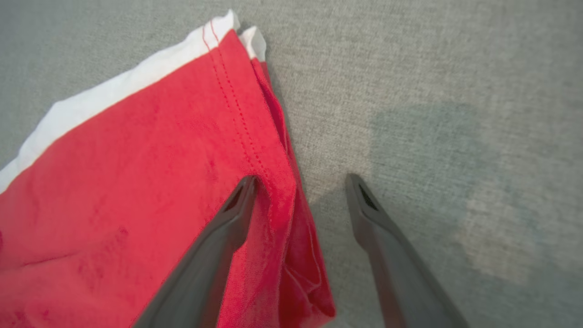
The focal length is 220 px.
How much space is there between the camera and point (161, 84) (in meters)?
0.13

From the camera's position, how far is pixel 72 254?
13.6 centimetres

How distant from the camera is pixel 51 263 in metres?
0.14

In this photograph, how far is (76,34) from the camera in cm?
15.9

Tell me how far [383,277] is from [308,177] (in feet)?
0.16

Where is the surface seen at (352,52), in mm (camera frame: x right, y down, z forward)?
(29, -50, 101)

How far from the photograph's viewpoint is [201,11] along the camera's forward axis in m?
0.13

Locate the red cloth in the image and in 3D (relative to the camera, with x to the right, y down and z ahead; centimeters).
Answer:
(137, 181), at (-8.8, 1.1, 12.9)

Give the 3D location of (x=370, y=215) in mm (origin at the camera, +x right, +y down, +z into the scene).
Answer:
(28, 18, 78)

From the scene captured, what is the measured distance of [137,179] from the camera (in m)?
0.13

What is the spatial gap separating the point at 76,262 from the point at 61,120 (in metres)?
0.10

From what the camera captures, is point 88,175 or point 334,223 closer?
point 334,223

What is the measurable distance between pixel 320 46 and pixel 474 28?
0.211ft

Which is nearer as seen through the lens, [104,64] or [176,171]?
[176,171]

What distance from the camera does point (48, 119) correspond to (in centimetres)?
15.8

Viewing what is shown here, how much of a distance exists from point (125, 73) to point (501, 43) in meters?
0.20

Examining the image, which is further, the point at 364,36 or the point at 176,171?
the point at 176,171

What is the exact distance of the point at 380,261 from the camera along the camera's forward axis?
6.8 cm
